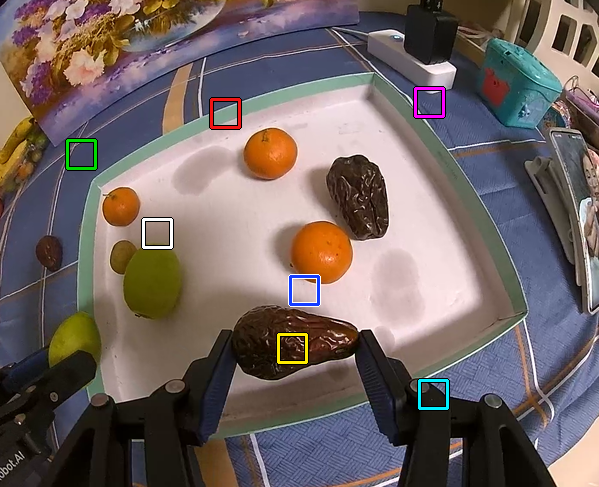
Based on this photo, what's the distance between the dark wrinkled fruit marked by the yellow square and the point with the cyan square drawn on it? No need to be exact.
The real-world distance between the dark wrinkled fruit marked by the yellow square and the point with the cyan square drawn on it is approximately 58 mm.
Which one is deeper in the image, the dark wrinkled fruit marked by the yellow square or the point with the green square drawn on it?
Between the point with the green square drawn on it and the dark wrinkled fruit marked by the yellow square, the more distant from the lens is the point with the green square drawn on it.
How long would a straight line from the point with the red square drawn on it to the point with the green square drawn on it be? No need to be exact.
The point with the red square drawn on it and the point with the green square drawn on it are 259 mm apart.
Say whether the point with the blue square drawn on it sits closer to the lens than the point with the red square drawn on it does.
Yes.
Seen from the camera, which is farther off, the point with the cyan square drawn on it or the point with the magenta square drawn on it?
Checking the point with the cyan square drawn on it against the point with the magenta square drawn on it, the farther from the camera turns out to be the point with the magenta square drawn on it.
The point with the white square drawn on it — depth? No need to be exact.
The distance from the camera to the point with the white square drawn on it is 191 mm.
